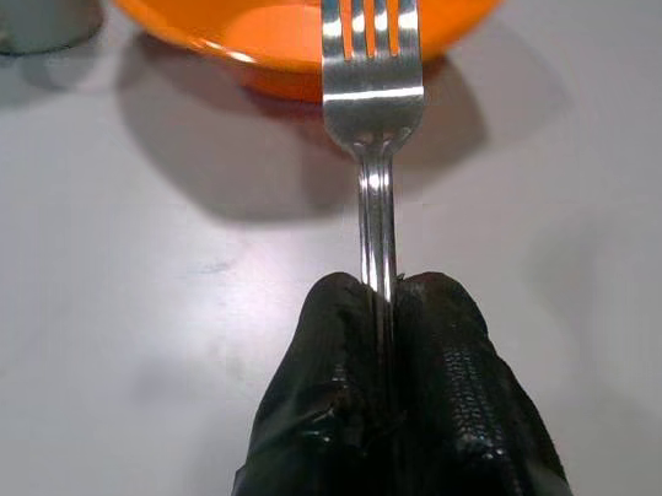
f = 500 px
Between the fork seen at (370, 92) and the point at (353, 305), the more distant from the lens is the fork seen at (370, 92).
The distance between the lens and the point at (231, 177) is 22.7 cm.
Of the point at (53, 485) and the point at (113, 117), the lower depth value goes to the point at (53, 485).
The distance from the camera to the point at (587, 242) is 22.2 cm.
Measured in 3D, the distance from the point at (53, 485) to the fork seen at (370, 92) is 14.4 cm.
